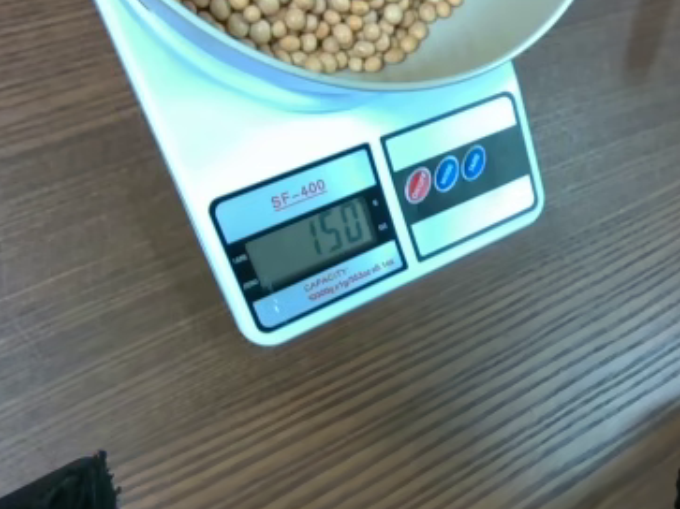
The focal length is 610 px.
Operator: For this image, determine the depth of the surface at x=263, y=212. Roughly is fine.
Robot: 236 mm
Operator: Range to the surface at x=105, y=154? Roughly is fine.
Robot: 238 mm
Operator: At what distance from the camera does the surface at x=154, y=384 appear? Roughly is fine.
Robot: 245 mm
Operator: I'd like to know which is nearer the camera: the surface at x=287, y=279 or the surface at x=637, y=390.
Robot: the surface at x=287, y=279
Operator: What's the depth to the surface at x=407, y=98? Roughly is fine.
Robot: 249 mm
